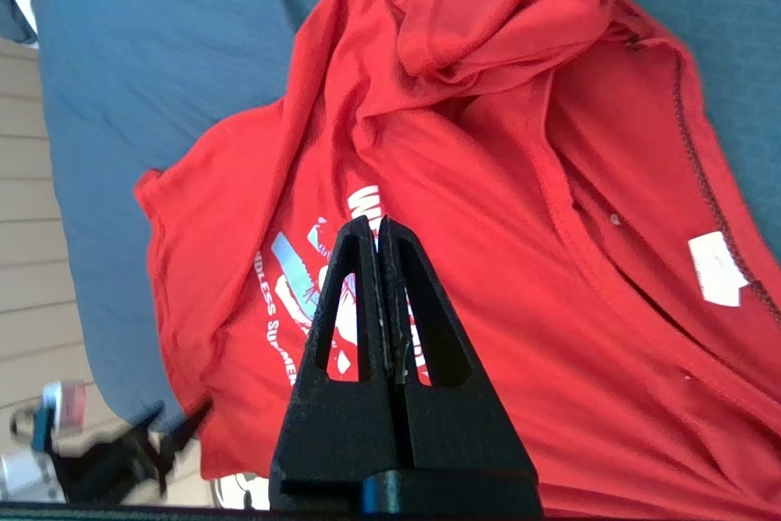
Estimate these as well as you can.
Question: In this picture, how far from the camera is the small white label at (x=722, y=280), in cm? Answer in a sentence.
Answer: The small white label at (x=722, y=280) appears at a camera distance of 21 centimetres.

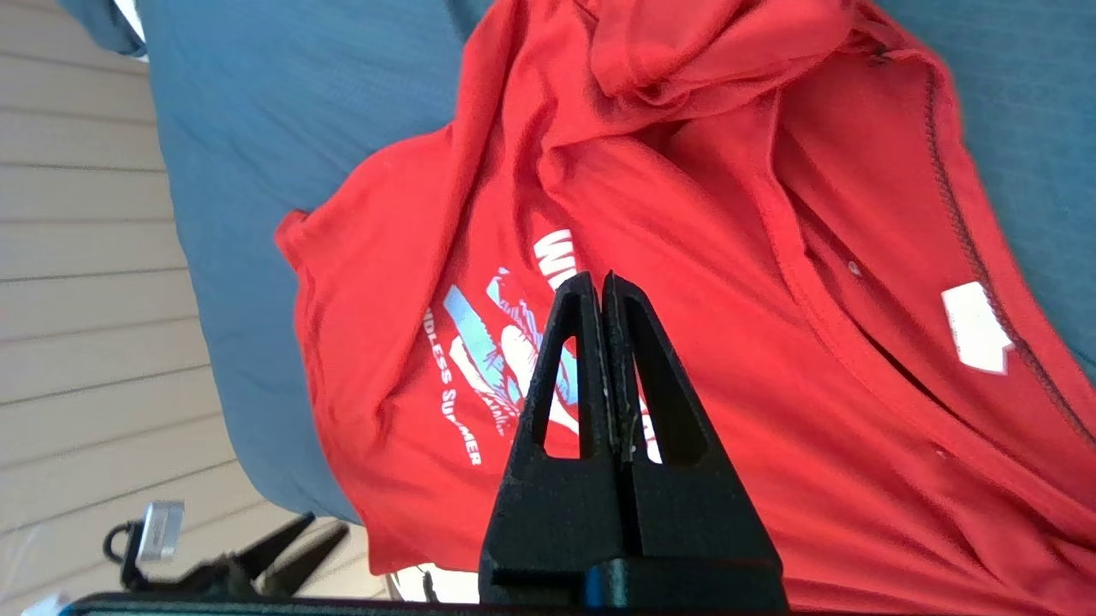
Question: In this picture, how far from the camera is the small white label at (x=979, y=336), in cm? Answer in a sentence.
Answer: The small white label at (x=979, y=336) appears at a camera distance of 20 centimetres.

